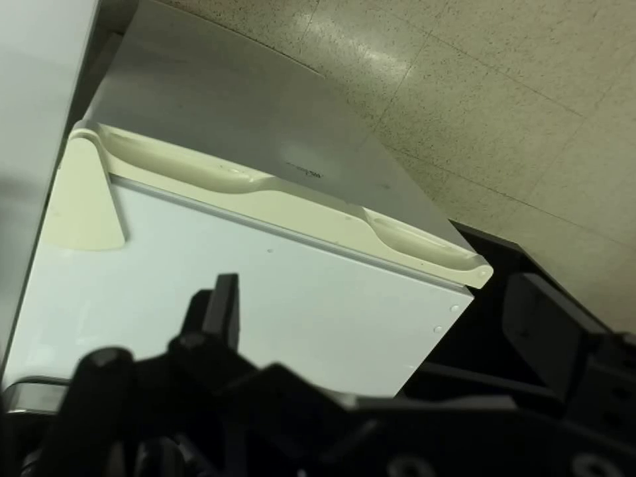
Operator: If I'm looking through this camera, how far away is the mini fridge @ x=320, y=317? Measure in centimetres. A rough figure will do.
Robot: 53cm
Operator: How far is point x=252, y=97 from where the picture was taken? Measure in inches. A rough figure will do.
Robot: 26in
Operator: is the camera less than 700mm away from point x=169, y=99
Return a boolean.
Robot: true
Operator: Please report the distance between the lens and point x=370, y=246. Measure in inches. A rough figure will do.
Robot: 19in
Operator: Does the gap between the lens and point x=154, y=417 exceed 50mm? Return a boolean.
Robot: true
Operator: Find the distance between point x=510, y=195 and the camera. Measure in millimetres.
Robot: 1493mm
